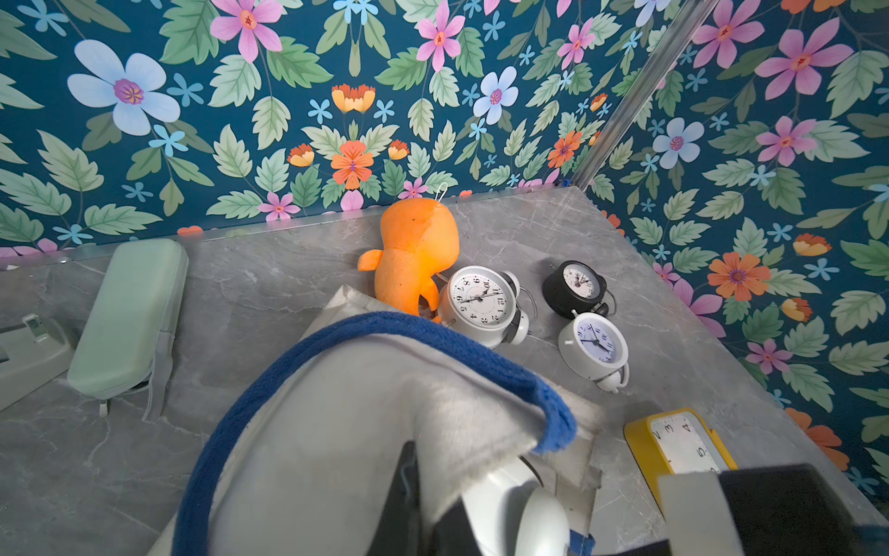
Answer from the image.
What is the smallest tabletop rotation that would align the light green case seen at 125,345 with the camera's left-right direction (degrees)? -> 79
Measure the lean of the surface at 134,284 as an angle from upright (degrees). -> 83
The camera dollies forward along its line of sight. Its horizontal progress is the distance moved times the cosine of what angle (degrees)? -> 49
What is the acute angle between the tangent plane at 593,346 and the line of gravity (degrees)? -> 81
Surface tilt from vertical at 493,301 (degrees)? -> 84
